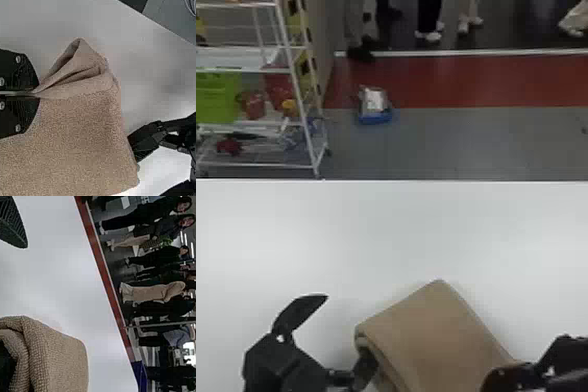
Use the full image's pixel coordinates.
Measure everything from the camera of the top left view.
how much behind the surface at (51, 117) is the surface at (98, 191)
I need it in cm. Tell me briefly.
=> About 4.7 centimetres further away.
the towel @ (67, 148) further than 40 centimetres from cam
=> nope
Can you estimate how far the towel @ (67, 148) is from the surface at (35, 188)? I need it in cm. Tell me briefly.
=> Approximately 6.1 centimetres.
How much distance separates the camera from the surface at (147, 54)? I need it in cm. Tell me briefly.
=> Roughly 31.8 centimetres from the viewpoint.
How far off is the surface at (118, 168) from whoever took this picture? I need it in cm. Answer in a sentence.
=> Its depth is about 29.2 centimetres.
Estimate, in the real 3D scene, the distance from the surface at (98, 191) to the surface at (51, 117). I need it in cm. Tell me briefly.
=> Roughly 12.8 centimetres in a straight line.
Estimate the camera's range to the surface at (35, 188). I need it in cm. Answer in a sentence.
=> I'd say 27.0 centimetres.
